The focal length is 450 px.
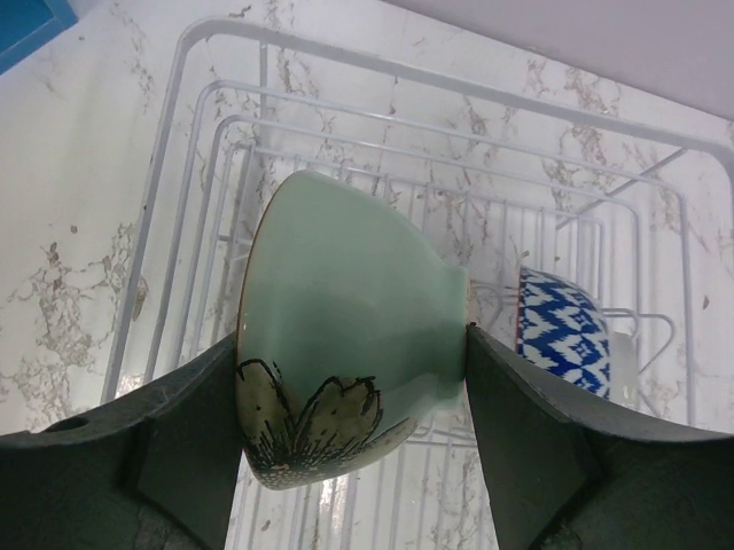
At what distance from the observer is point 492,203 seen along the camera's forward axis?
34.2 centimetres

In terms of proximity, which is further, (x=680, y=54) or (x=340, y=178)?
(x=680, y=54)

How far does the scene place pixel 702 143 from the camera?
24.5 centimetres

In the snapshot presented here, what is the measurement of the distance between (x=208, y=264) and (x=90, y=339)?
8.2 centimetres

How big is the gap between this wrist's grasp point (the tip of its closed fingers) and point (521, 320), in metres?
0.093

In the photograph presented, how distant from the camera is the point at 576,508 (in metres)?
0.070

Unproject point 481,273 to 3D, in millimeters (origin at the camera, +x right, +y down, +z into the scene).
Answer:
(85, -2, 330)

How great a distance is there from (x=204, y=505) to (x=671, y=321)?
1.252ft

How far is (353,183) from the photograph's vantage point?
320 millimetres

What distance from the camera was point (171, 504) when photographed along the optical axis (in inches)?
3.30

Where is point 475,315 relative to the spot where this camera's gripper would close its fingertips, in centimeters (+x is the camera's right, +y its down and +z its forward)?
(8.2, 0.8, 17.5)

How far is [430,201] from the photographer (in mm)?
331

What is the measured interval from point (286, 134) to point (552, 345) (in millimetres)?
223

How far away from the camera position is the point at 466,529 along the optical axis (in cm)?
29.9

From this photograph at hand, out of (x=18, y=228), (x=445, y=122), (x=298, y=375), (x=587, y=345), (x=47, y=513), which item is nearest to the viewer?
(x=47, y=513)

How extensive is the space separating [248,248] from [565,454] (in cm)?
25.5

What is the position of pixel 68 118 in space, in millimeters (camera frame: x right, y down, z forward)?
(-191, -102, 286)

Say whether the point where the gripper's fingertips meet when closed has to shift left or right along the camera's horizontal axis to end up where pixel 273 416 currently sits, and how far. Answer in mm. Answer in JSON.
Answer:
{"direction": "left", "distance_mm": 24}

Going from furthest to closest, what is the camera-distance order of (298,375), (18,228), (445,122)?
(445,122), (18,228), (298,375)

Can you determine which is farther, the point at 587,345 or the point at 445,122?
the point at 445,122

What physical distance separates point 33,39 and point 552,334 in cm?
35.3

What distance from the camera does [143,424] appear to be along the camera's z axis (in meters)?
0.075

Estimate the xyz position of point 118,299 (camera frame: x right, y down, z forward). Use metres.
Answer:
(-0.152, 0.015, 0.276)

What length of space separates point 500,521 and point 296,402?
0.061m

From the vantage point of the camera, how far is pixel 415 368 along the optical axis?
0.141 metres

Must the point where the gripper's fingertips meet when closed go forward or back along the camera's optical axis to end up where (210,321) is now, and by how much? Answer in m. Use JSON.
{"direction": "forward", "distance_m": 0.136}

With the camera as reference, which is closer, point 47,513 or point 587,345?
point 47,513
